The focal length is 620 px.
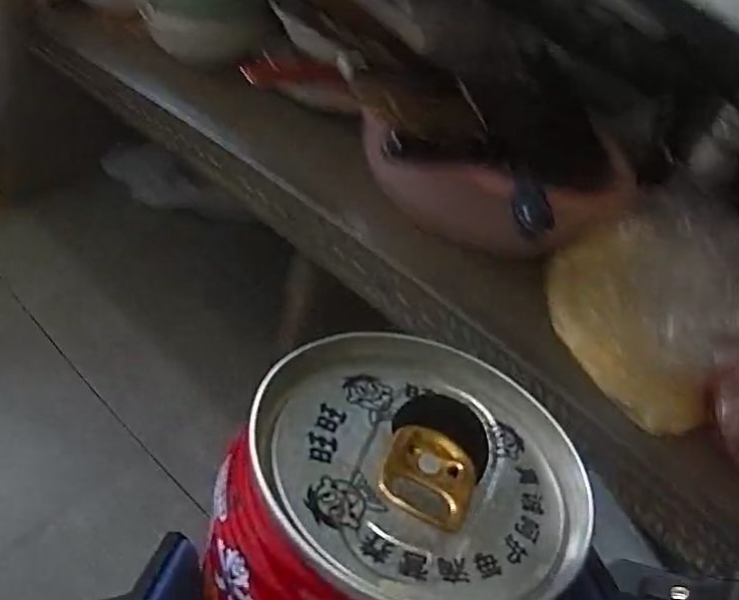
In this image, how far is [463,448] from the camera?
100 mm

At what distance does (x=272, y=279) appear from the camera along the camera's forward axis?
3.179ft

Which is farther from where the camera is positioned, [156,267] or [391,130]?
[156,267]

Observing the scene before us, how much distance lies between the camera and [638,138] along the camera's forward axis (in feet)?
2.12

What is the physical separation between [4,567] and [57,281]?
452 mm

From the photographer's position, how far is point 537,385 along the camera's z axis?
456 mm

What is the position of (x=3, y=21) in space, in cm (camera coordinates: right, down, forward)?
(-52.3, -42.8, 72.0)

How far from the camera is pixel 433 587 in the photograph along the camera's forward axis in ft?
0.27

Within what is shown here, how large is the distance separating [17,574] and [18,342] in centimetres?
34.1

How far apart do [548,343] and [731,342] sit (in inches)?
5.82

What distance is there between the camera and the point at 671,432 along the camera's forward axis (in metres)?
0.44

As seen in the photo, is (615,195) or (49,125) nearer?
(615,195)

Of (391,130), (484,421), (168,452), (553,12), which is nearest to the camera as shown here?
(484,421)

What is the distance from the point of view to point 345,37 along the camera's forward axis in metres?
0.49

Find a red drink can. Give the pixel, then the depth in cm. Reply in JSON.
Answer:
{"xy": [386, 560], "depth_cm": 8.2}

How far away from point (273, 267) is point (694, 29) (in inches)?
27.91

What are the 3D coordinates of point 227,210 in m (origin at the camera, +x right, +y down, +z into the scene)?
(-0.237, -0.154, 1.018)

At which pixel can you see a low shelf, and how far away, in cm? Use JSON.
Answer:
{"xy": [365, 239], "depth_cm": 51.5}

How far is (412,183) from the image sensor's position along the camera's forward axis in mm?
509

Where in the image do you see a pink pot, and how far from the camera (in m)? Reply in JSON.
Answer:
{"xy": [466, 189], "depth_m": 0.468}
